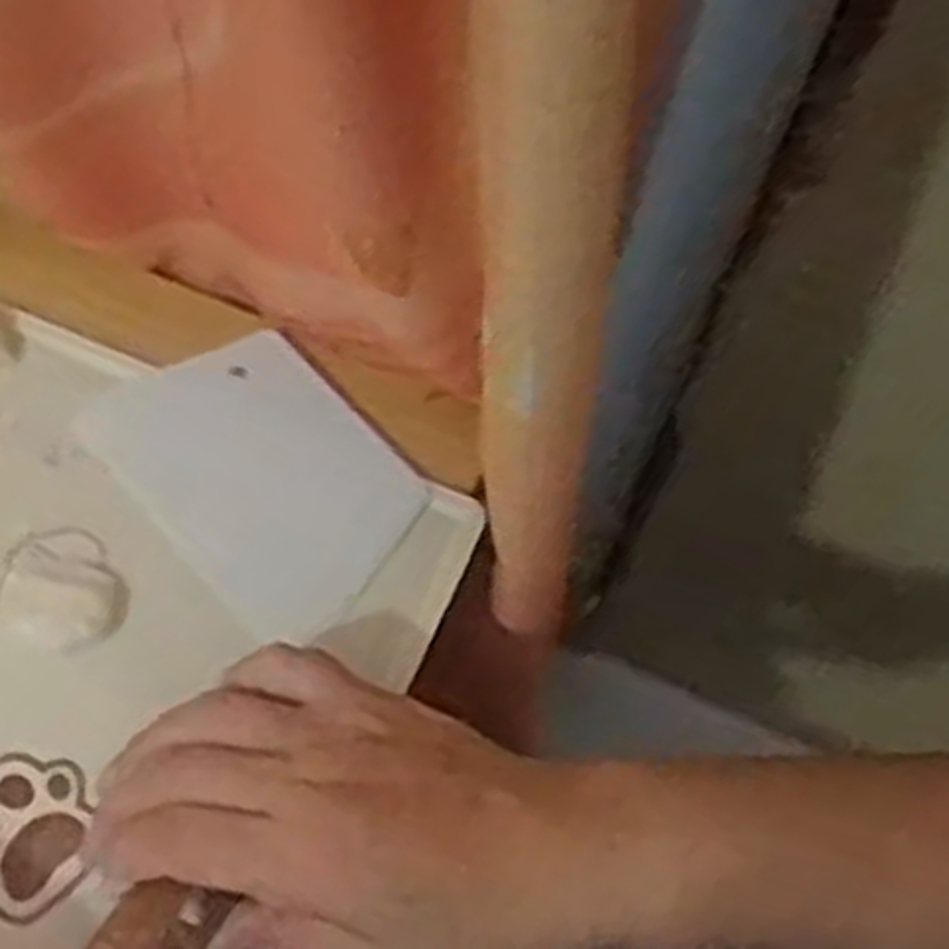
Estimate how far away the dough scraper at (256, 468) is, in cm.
51.4
